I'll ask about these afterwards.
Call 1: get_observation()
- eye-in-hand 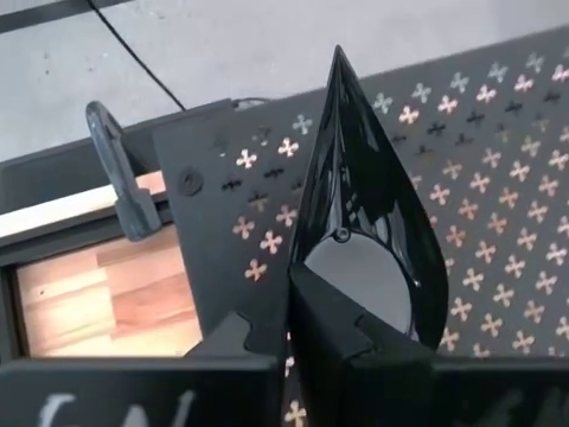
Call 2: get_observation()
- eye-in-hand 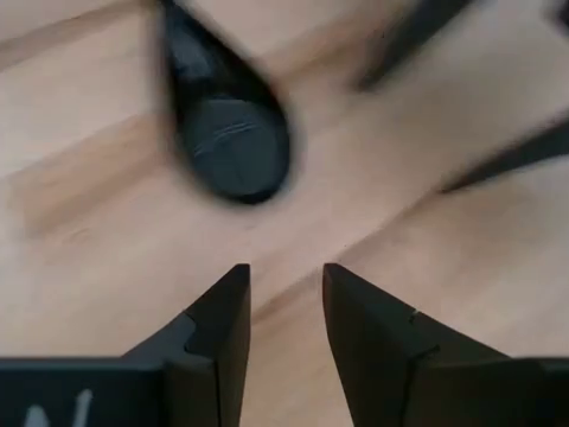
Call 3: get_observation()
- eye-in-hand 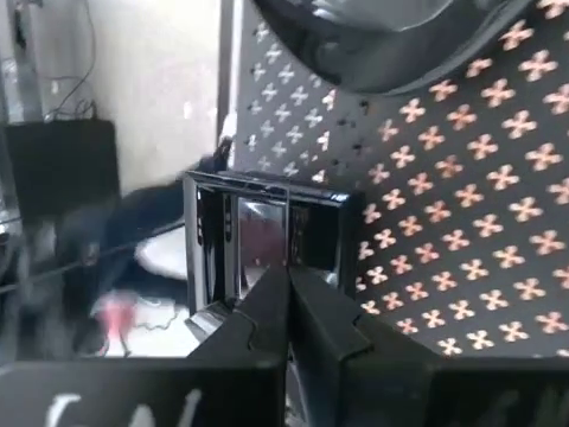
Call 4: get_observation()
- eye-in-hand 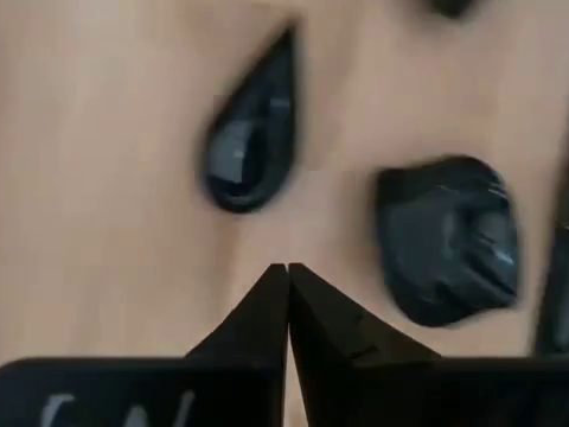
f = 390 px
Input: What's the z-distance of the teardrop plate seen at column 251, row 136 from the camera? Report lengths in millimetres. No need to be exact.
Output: 184 millimeters.
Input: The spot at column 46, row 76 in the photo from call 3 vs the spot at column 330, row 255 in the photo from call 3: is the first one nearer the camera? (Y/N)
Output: N.
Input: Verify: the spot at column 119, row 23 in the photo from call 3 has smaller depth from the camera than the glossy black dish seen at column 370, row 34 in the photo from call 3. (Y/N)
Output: N.
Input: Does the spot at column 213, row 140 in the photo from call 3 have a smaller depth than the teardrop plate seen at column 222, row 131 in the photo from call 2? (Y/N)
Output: N.
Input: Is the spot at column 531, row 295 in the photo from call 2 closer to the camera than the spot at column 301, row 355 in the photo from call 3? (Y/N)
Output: N.
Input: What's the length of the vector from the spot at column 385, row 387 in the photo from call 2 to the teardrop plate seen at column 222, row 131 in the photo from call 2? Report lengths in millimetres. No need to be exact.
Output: 118 millimeters.
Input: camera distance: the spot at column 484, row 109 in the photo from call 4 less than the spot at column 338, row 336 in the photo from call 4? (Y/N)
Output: N.
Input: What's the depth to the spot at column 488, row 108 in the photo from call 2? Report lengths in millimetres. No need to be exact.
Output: 187 millimeters.
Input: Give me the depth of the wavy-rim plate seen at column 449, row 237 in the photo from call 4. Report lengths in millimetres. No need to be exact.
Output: 204 millimeters.
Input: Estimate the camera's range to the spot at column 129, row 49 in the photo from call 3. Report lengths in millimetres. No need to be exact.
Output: 1826 millimeters.
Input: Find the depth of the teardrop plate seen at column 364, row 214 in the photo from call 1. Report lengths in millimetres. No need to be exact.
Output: 112 millimeters.
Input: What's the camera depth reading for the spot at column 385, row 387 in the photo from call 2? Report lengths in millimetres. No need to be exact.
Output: 67 millimeters.
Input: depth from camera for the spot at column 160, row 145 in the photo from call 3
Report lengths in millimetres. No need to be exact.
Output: 1832 millimeters.
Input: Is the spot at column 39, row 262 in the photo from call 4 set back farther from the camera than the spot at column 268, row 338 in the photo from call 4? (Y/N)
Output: Y.
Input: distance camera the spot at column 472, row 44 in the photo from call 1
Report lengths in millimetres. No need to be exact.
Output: 1328 millimeters.
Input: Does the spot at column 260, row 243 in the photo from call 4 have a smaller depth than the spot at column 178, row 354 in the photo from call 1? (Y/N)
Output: Y.
